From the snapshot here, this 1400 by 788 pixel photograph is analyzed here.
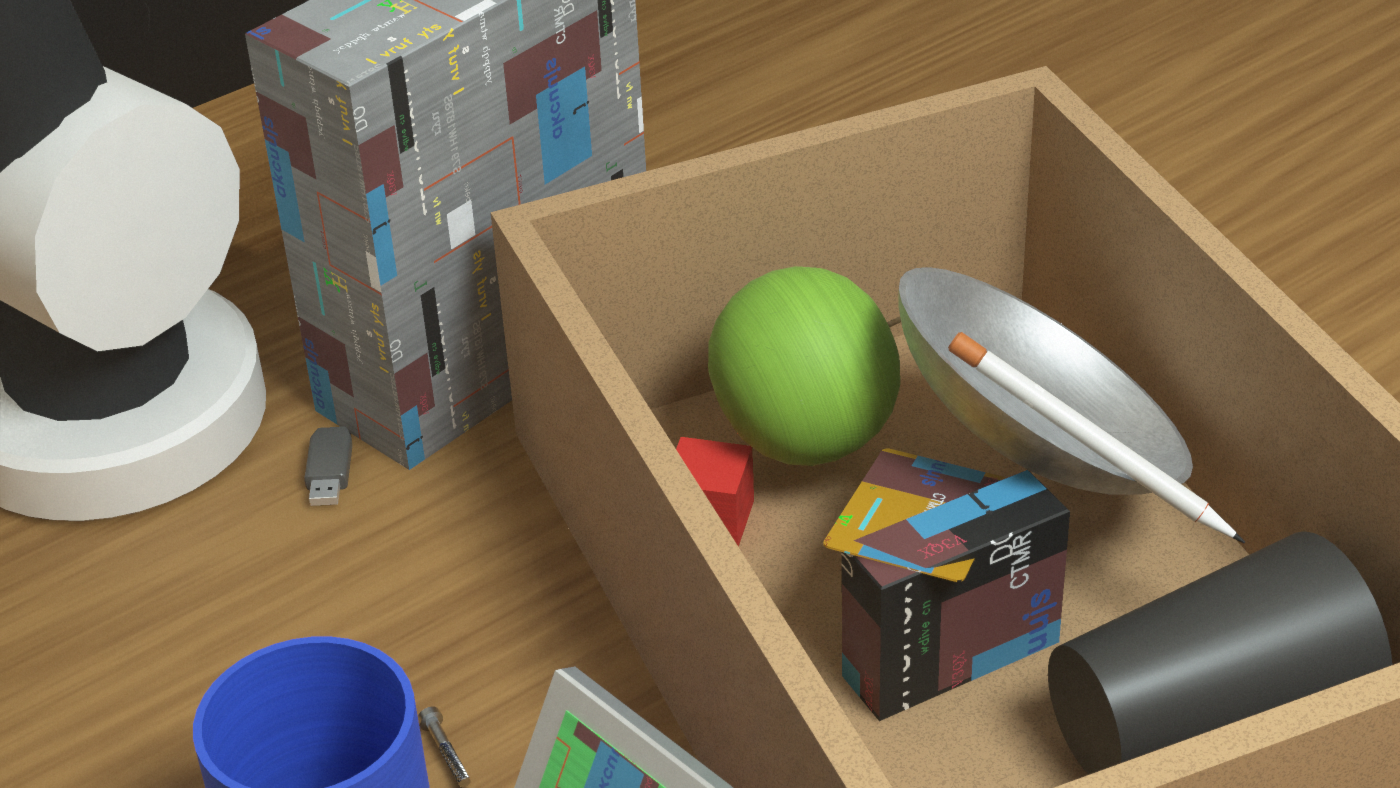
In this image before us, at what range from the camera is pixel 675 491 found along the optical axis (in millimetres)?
818

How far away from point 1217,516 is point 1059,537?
0.059 metres

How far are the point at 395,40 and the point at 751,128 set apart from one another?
33.7cm

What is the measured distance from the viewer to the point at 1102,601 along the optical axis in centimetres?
93.3

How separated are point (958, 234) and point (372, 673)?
0.377 meters

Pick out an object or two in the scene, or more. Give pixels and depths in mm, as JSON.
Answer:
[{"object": "bolt", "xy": [433, 725], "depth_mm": 889}, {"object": "plug", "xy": [328, 464], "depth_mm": 1008}]

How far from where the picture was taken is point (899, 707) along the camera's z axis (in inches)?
34.95

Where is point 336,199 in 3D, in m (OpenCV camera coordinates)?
(-0.147, -0.079, 0.941)

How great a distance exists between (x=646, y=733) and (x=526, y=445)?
0.380 m

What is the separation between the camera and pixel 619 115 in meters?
1.024

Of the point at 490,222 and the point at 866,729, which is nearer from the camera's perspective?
the point at 866,729

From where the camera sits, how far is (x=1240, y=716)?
0.822 m

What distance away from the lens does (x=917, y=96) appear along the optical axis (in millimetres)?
1236

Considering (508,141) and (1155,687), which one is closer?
(1155,687)

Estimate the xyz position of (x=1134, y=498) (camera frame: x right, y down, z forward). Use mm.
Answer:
(183, 44, 980)

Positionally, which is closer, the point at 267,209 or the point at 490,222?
the point at 490,222

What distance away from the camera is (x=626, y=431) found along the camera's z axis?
84.5 centimetres

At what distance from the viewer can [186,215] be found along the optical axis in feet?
3.136
